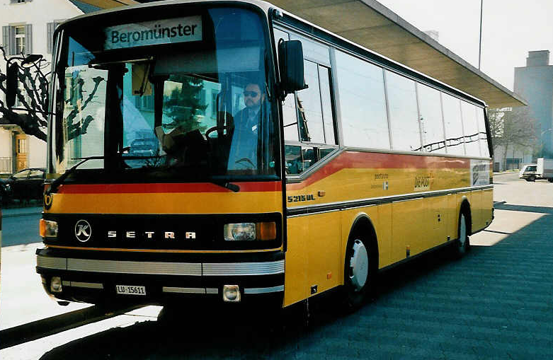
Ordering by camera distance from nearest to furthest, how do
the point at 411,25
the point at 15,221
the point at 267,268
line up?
the point at 267,268 → the point at 411,25 → the point at 15,221

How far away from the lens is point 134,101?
5.94 m

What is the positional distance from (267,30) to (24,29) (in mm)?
36813

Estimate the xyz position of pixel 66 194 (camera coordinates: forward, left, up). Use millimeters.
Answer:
(5995, 1976, -140)

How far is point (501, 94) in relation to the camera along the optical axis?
102 feet

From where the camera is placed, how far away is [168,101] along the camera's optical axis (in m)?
5.85

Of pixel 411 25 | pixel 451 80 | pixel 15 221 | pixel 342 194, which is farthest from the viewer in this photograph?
pixel 451 80

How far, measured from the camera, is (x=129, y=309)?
764cm

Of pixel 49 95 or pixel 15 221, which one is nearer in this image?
pixel 49 95

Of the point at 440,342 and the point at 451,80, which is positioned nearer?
the point at 440,342

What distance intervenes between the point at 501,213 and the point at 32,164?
88.9 feet

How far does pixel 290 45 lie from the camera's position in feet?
18.8

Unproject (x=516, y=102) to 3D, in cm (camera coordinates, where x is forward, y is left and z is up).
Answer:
(3432, -1267, 408)

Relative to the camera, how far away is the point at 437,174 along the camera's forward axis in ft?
37.1

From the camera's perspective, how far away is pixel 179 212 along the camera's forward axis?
220 inches

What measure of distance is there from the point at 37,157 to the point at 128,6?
34772 mm

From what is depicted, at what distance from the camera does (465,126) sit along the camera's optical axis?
13.4 meters

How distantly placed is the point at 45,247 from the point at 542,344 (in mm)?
4962

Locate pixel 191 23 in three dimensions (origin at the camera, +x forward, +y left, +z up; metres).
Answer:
(5.76, 0.76, 1.40)

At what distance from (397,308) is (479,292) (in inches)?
67.9

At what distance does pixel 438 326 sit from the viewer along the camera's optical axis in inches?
279

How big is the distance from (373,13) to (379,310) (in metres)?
9.33

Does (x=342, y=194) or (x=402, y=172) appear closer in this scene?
(x=342, y=194)
